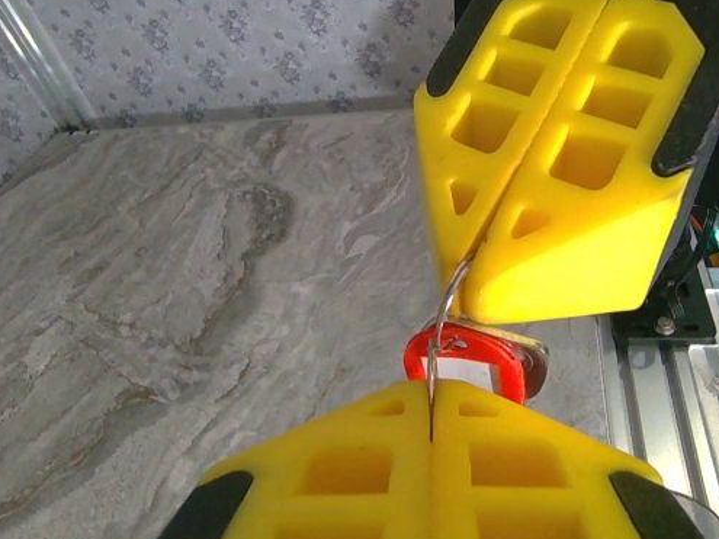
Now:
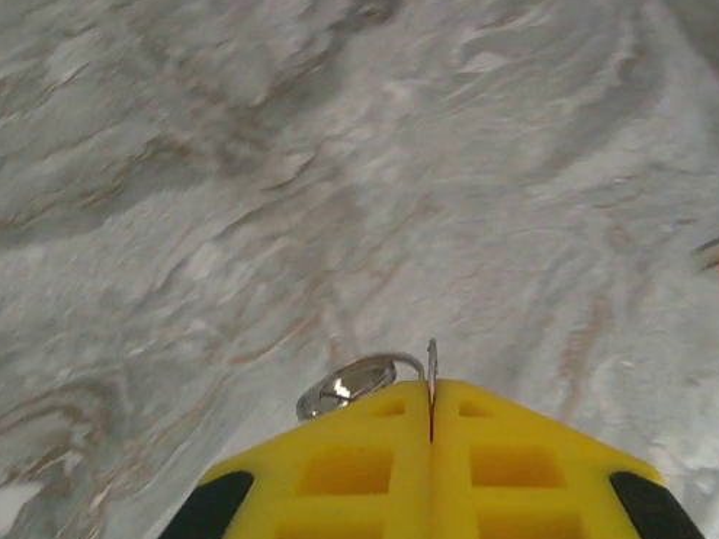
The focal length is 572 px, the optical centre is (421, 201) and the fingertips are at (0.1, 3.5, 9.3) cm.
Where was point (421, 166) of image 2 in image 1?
[332, 340]
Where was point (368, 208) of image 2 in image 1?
[298, 387]
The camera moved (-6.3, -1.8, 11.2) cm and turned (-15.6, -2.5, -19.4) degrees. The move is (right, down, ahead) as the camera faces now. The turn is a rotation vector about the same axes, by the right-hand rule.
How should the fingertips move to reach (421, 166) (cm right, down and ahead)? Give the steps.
In image 1: (332, 340)
Lens distortion: small
With the camera's turn undone = (332, 340) rotated by (15.6, 2.5, 19.4) degrees = (345, 152)
Disparity in x = 345 - 421 = -76 px
Pixels from centre = 345 - 421 = -76 px
Depth = (focal length · move right - pixels from centre · move ahead) / disparity = (572 · (-6.3) - (-76) · 11.2) / (-76) = (-3603.6 - (-851.2)) / (-76) = -2752.4 / (-76) = 36.2 cm
Right of the camera = (x - centre x) · depth / focal length = (421 - 421) · 36.2 / 572 = 0.0 cm
Down from the camera = (y - centre y) · depth / focal length = (166 - 201) · 36.2 / 572 = -2.2 cm
From the fingertips = (right, down, depth) - fingertips = (0.0, -2.2, 36.2) - (0.1, 3.5, 9.3) = (-0.1, -5.7, 26.9) cm
If I closed now, would that point be between the fingertips? no
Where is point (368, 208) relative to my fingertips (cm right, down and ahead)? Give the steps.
In image 1: (298, 387)
Lens distortion: small
With the camera's turn undone = (298, 387) rotated by (15.6, 2.5, 19.4) degrees = (301, 183)
Disparity in x = 301 - 368 = -67 px
Pixels from centre = 301 - 421 = -120 px
Depth = (focal length · move right - pixels from centre · move ahead) / disparity = (572 · (-6.3) - (-120) · 11.2) / (-67) = (-3603.6 - (-1344)) / (-67) = -2259.6 / (-67) = 33.7 cm
Right of the camera = (x - centre x) · depth / focal length = (368 - 421) · 33.7 / 572 = -3.1 cm
Down from the camera = (y - centre y) · depth / focal length = (208 - 201) · 33.7 / 572 = 0.4 cm
From the fingertips = (right, down, depth) - fingertips = (-3.1, 0.4, 33.7) - (0.1, 3.5, 9.3) = (-3.2, -3.1, 24.4) cm
If I closed now, would that point be between the fingertips? no
